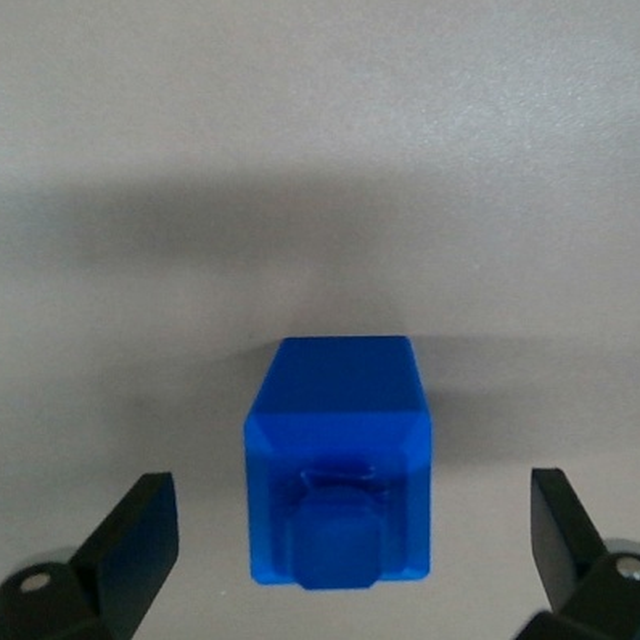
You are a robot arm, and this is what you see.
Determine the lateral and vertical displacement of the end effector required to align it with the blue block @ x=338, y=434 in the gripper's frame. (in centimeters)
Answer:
Left 0.5 centimeters and up 1.0 centimeters
